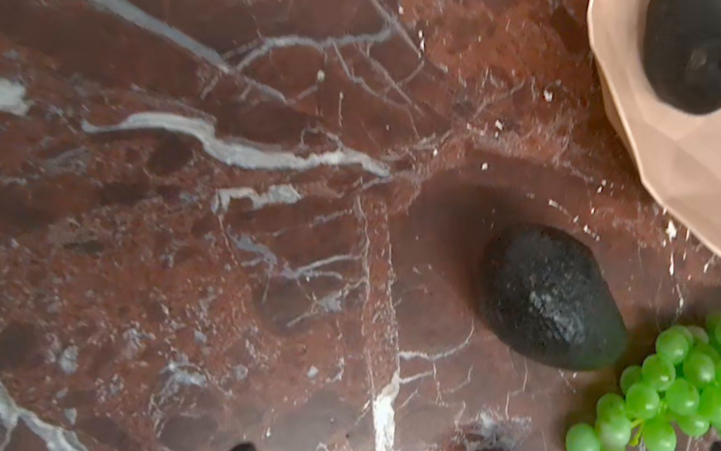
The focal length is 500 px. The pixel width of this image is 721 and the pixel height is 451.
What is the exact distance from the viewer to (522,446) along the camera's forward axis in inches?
10.70

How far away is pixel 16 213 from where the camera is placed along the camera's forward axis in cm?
22.6

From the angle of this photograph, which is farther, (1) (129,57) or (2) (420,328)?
(2) (420,328)

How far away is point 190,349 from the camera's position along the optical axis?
236 mm

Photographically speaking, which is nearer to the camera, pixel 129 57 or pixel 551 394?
pixel 129 57

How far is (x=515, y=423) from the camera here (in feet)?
0.891

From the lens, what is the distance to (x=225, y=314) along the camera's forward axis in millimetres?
241

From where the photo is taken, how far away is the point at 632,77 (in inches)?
11.98

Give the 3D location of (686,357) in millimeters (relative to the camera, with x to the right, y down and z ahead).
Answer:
(193, 75, 270)

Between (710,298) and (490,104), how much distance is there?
0.211 m

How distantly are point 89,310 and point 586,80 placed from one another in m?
0.282

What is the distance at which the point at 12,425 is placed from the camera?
22.2 cm

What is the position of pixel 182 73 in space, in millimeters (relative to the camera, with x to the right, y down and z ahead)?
(-74, -63, 242)

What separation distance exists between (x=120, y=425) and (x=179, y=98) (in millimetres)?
125

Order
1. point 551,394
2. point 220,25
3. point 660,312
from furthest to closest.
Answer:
point 660,312
point 551,394
point 220,25

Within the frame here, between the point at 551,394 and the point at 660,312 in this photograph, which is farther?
the point at 660,312

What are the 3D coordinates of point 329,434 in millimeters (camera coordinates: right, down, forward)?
(-10, 88, 248)

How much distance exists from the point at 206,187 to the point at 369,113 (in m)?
0.081

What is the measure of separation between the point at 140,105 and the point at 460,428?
20.4cm

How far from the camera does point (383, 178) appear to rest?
26.2 cm

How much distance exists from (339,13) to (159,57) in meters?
0.083

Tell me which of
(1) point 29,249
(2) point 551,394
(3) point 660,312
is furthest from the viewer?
(3) point 660,312

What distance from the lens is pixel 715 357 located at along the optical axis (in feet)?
0.884
